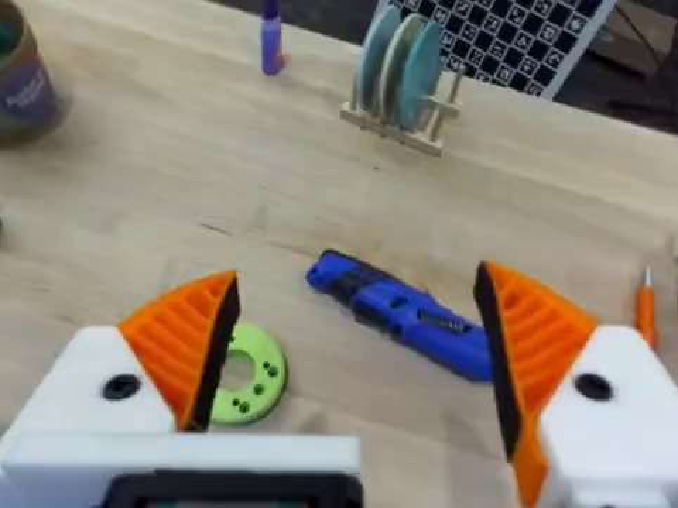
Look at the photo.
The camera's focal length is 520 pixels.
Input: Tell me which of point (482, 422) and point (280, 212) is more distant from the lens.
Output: point (280, 212)
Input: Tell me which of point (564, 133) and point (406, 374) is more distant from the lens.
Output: point (564, 133)
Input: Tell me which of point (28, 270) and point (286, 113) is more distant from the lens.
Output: point (286, 113)
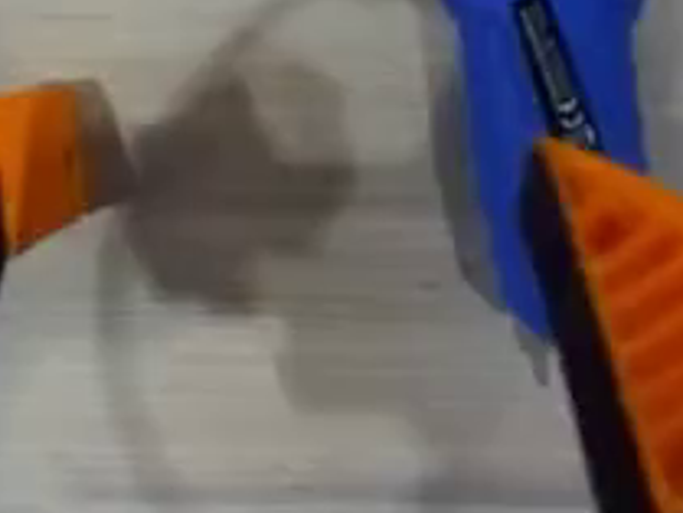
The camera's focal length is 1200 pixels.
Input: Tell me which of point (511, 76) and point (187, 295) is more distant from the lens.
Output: point (187, 295)
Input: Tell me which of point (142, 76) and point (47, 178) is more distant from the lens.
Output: point (142, 76)
